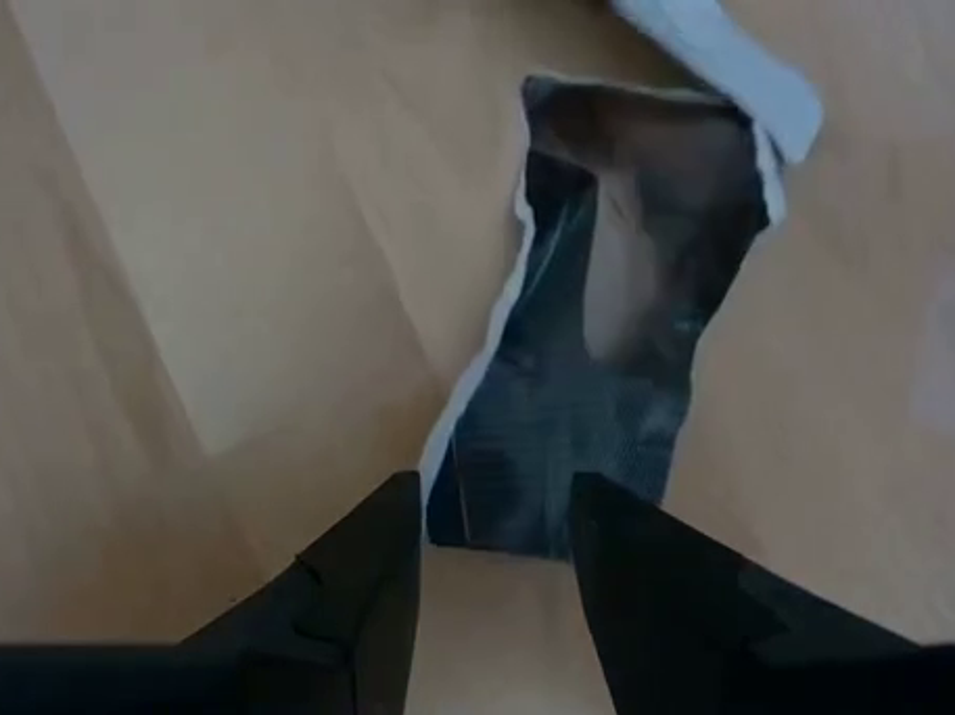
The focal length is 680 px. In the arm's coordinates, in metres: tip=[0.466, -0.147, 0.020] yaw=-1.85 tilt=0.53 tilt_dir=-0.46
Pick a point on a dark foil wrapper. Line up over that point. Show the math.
Dark foil wrapper: at (604, 358)
Spot straight below the gripper: (493, 501)
Gap right in the picture ≈ 0.021 m
Gap up in the picture ≈ 0.026 m
Picture right, in the arm's axes = (cos(yaw), sin(yaw)) = (cos(-1.85), sin(-1.85)) = (-0.276, -0.961)
Picture up, in the arm's axes = (-sin(yaw), cos(yaw)) = (0.961, -0.276)
Move = gap right × picture right + gap up × picture up = 0.021 × (-0.276, -0.961) + 0.026 × (0.961, -0.276) = (0.019, -0.027) m
Target = tip + move = (0.466, -0.147) + (0.019, -0.027) = (0.485, -0.174) m
Length of the move = √(0.019² + (-0.027)²) = 0.033 m
Lined up before the move (within 0.02 m)? 0.033 ≥ 0.02, so no
